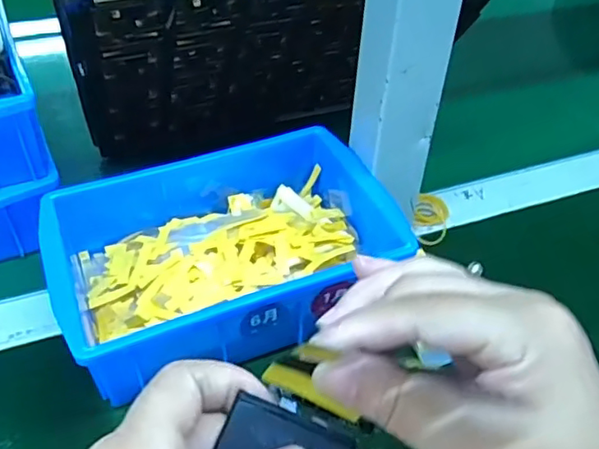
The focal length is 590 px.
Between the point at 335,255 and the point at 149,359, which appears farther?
the point at 335,255

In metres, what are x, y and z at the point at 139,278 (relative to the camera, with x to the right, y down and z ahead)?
(-0.099, 0.033, 0.361)

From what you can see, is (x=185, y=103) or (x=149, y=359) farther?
(x=185, y=103)

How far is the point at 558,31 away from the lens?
1618 mm

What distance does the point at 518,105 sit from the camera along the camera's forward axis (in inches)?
79.23

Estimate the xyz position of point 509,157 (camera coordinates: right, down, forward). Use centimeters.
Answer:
(78.1, -25.2, 219.3)

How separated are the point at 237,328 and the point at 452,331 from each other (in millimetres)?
168

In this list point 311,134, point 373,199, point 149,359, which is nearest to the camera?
point 149,359

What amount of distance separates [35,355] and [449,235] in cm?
29.1

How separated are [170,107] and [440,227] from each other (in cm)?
22.8

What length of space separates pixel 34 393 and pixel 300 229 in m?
0.190

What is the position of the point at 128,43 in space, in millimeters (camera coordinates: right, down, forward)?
(-103, -109, 352)

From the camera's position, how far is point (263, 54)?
425 millimetres

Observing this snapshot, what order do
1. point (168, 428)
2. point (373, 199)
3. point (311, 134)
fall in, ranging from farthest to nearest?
point (311, 134)
point (373, 199)
point (168, 428)

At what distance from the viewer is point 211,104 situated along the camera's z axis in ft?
1.576

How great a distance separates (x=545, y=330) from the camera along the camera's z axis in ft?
0.584

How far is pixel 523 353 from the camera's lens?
17.5 centimetres

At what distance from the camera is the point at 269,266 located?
1.210ft

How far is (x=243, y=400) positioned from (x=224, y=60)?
273mm

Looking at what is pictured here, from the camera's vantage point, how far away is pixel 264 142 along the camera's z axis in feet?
1.384

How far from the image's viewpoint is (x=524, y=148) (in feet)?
6.948

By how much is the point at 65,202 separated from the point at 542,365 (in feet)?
1.049

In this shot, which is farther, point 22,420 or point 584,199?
point 584,199
